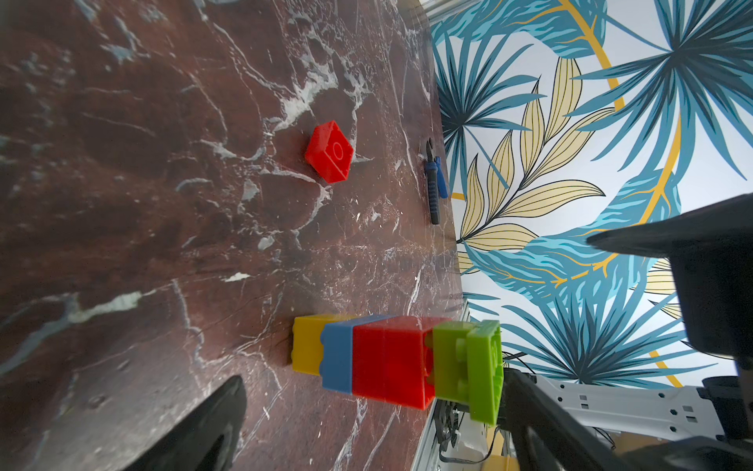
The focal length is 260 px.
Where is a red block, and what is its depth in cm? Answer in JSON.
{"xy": [330, 149], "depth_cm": 20.7}
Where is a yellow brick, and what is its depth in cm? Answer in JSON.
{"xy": [307, 354], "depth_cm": 17.1}
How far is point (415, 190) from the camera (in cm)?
45.2
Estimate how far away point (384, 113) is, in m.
0.36
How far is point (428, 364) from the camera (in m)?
0.12
